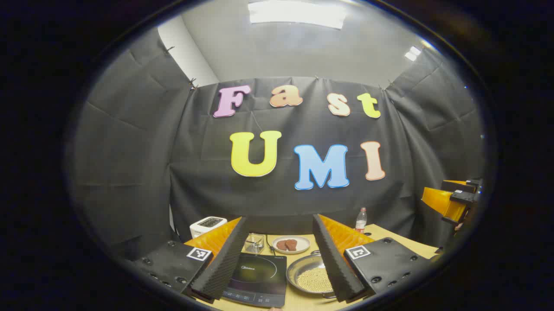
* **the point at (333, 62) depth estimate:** 69.7 inches.
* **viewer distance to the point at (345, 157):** 34.9 inches.
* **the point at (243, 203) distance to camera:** 33.2 inches.
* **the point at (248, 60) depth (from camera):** 75.8 inches.
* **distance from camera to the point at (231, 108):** 40.0 inches.
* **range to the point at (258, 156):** 36.0 inches.
